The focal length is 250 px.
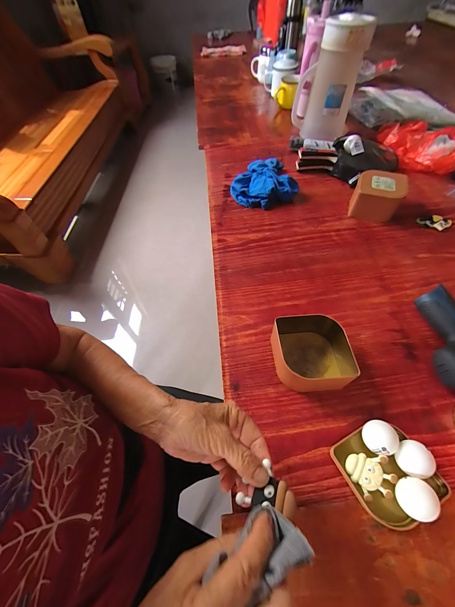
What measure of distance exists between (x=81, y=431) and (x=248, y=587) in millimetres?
190

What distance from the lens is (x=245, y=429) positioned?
26.4 cm

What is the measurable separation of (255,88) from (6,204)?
3.757ft

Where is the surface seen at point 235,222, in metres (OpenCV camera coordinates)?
(0.019, -0.193, 0.586)

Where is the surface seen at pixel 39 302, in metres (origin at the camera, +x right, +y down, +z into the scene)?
(-0.215, -0.001, 0.282)

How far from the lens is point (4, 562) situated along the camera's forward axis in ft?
0.56

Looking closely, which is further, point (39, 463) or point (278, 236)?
point (278, 236)

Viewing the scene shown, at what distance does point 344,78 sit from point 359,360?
2.428 feet

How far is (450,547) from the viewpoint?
268mm

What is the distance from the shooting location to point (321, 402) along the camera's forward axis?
0.36 m

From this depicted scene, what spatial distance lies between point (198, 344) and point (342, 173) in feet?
2.37

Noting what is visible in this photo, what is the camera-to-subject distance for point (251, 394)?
1.215ft

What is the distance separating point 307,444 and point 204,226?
1.16 metres

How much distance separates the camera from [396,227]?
551mm

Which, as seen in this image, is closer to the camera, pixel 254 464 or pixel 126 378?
pixel 254 464

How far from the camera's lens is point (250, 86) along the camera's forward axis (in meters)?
1.16

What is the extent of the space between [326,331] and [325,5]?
958 mm

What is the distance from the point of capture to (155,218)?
1633mm

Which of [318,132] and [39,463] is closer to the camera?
[39,463]

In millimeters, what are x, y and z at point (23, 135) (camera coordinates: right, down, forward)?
(-1191, -979, 1444)

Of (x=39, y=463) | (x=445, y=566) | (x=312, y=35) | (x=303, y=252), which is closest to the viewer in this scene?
(x=39, y=463)

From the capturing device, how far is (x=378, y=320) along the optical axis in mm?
427

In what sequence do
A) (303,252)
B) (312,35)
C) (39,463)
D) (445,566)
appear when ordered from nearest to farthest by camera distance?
(39,463) → (445,566) → (303,252) → (312,35)
